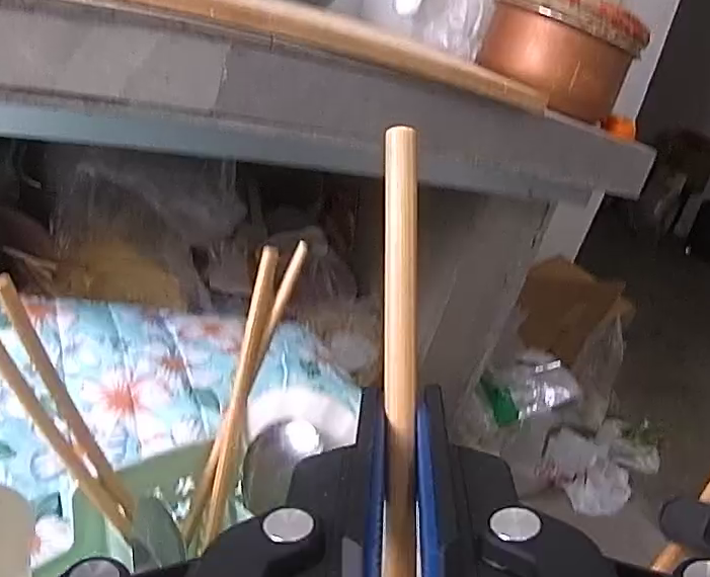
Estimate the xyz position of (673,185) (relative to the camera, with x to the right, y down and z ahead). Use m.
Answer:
(2.367, -0.752, 4.169)

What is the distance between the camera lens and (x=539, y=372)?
3.271 feet

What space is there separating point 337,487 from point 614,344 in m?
1.55

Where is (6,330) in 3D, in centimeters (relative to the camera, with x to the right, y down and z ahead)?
(-27.2, 3.6, 43.0)

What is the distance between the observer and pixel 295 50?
45.3cm

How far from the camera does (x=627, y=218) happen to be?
13.441ft

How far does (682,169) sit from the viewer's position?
13.806 feet

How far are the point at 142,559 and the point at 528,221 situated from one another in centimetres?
67.0

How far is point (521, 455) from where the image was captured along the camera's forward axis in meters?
1.17

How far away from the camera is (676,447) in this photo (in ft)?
5.40

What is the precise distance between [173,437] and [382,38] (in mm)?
355

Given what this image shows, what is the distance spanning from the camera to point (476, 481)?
0.301ft

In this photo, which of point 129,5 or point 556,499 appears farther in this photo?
point 556,499

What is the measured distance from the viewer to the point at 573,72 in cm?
65.3

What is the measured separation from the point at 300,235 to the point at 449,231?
0.712 feet

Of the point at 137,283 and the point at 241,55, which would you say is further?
the point at 137,283

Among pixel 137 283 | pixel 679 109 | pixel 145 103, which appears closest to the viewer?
pixel 145 103

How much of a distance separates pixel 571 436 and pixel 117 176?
1.03m

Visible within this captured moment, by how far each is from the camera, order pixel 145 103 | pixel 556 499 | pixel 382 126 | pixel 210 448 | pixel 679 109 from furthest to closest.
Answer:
pixel 679 109 > pixel 556 499 > pixel 382 126 > pixel 145 103 > pixel 210 448

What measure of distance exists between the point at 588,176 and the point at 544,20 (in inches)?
7.79

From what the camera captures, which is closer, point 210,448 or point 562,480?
point 210,448

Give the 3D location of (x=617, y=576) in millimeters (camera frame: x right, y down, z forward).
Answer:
(33, 38, 69)

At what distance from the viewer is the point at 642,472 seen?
1471mm
